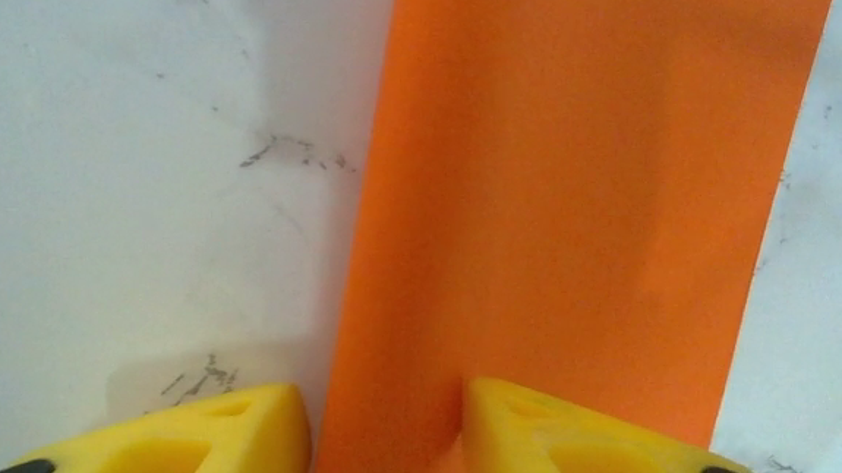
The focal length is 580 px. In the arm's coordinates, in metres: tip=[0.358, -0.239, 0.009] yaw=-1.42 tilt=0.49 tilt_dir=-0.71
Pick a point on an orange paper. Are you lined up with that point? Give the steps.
Orange paper: at (602, 38)
Spot straight below the gripper: (377, 406)
Offset right in the image ≈ 0.038 m
Offset up in the image ≈ 0.060 m
Image right, in the arm's axes = (cos(yaw), sin(yaw)) = (cos(-1.42), sin(-1.42)) = (0.150, -0.989)
Image up, in the arm's axes = (-sin(yaw), cos(yaw)) = (0.989, 0.150)
Move = offset right × image right + offset up × image up = 0.038 × (0.150, -0.989) + 0.060 × (0.989, 0.150) = (0.065, -0.029) m
Goal = tip + move = (0.358, -0.239) + (0.065, -0.029) = (0.423, -0.268) m
Distance to move = √(0.065² + (-0.029)²) = 0.071 m
Lined up (within 0.02 m)? 0.071 ≥ 0.02, so no
